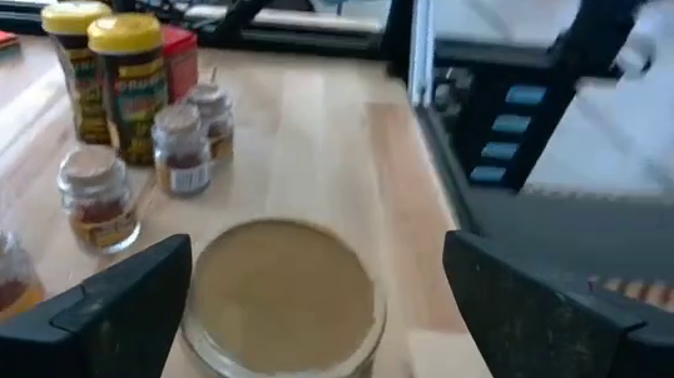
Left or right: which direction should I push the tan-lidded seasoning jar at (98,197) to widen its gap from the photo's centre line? left
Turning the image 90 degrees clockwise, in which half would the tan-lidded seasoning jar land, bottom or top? top
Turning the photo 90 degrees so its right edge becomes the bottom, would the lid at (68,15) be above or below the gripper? above
